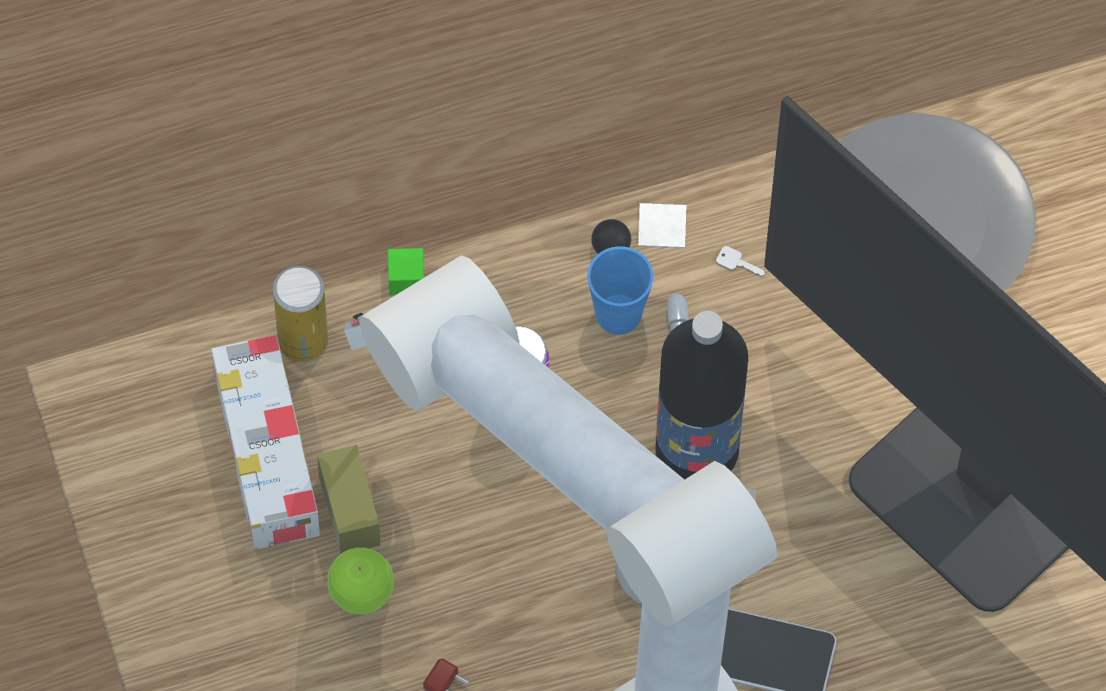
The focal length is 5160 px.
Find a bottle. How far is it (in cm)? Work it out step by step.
Position in the image: (701, 395)
Endpoints: (658, 392), (744, 398)
Size in the image = sqrt((744 - 658)^2 + (398 - 392)^2) = 86 px
Actual size ≈ 8.7 cm
Distance = focal length * actual size / size in the image = 5160 * 8.7 / 86 = 522.0 cm
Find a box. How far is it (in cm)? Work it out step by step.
Position in the image: (265, 442)
Endpoints: (243, 341), (288, 541)
Size in the image = sqrt((288 - 243)^2 + (541 - 341)^2) = 205 px
Actual size ≈ 21.6 cm
Distance = focal length * actual size / size in the image = 5160 * 21.6 / 205 = 543.7 cm
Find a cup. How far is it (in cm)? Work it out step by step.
Position in the image: (619, 288)
Endpoints: (613, 247), (632, 329)
Size in the image = sqrt((632 - 613)^2 + (329 - 247)^2) = 84 px
Actual size ≈ 9.2 cm
Distance = focal length * actual size / size in the image = 5160 * 9.2 / 84 = 565.1 cm
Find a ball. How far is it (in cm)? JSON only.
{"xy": [610, 235], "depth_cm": 546.9}
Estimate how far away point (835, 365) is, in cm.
545.5
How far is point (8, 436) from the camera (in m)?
6.12
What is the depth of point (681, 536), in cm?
464.8
